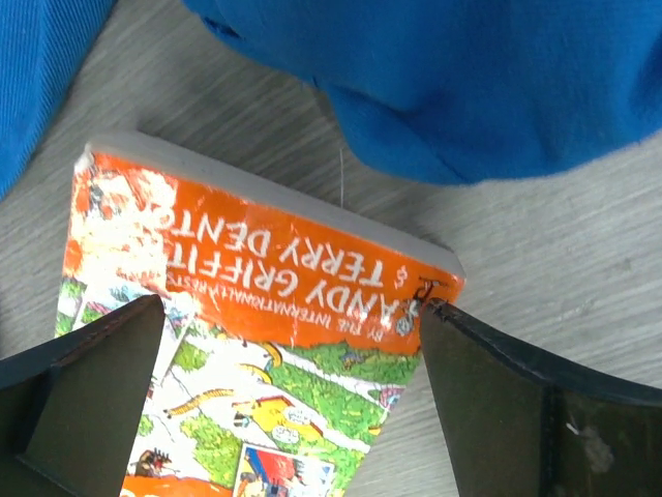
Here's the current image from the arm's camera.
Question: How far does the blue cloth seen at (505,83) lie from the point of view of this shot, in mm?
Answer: 106 mm.

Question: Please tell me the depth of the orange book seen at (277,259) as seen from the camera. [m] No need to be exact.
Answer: 0.14 m.

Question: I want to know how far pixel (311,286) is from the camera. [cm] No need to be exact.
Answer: 15 cm.

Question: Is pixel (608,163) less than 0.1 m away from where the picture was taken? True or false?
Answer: False.

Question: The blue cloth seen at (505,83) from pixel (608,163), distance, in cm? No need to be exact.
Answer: 7 cm.

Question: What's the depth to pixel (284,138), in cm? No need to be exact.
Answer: 16 cm.

